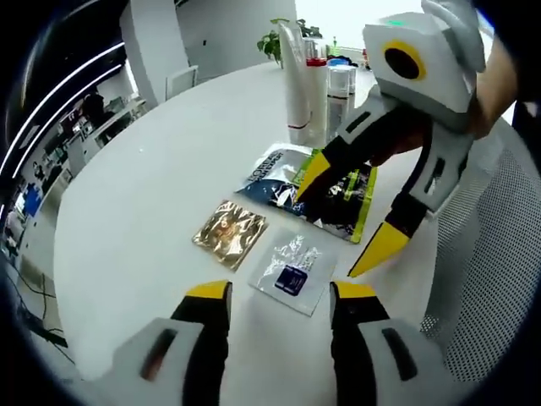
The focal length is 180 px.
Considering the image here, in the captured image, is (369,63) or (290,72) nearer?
(369,63)

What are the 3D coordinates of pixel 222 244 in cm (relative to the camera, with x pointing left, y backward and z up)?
(5.3, -17.5, -4.3)

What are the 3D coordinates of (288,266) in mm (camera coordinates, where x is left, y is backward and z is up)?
(-13, -152, -58)

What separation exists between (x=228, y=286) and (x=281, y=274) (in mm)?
62

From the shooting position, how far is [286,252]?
0.530 feet

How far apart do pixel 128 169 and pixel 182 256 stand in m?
0.324

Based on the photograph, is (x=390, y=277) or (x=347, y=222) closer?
(x=390, y=277)

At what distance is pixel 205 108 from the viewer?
1.546 ft

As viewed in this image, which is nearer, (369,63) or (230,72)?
(369,63)

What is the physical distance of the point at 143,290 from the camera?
5.62 inches

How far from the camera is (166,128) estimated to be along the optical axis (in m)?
0.431

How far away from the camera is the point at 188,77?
959mm

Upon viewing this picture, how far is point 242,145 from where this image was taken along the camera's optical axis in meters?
0.290

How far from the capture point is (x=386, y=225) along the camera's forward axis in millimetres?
96

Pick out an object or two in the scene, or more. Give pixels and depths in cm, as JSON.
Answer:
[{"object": "dark sachet", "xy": [342, 199], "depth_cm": 19.0}, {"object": "bottles", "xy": [317, 93], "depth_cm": 22.9}]

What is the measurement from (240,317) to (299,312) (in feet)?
0.164

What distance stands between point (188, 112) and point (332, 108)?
0.485 m

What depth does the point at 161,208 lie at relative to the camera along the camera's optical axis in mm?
219
